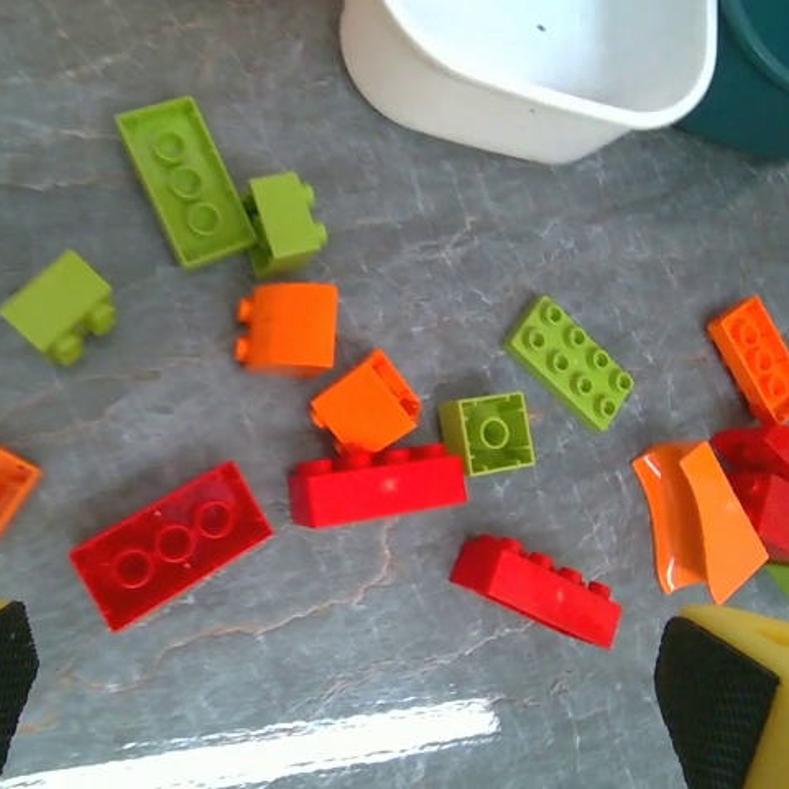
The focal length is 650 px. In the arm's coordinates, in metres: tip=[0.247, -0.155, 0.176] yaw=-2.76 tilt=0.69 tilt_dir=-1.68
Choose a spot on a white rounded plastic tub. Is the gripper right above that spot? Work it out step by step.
White rounded plastic tub: pixel (464, 73)
Spot straight below the gripper: (204, 550)
Offset right in the picture ≈ 0.083 m
Offset up in the picture ≈ 0.169 m
Picture right, in the arm's axes = (cos(yaw), sin(yaw)) = (cos(-2.76), sin(-2.76)) = (-0.928, -0.372)
Picture up, in the arm's axes = (-sin(yaw), cos(yaw)) = (0.372, -0.928)
Move = offset right × picture right + offset up × picture up = 0.083 × (-0.928, -0.372) + 0.169 × (0.372, -0.928) = (-0.014, -0.188) m
Goal = tip + move = (0.247, -0.155) + (-0.014, -0.188) = (0.233, -0.343) m
Length of the move = √((-0.014)² + (-0.188)²) = 0.189 m
Lined up (within 0.02 m)? 0.189 ≥ 0.02, so no
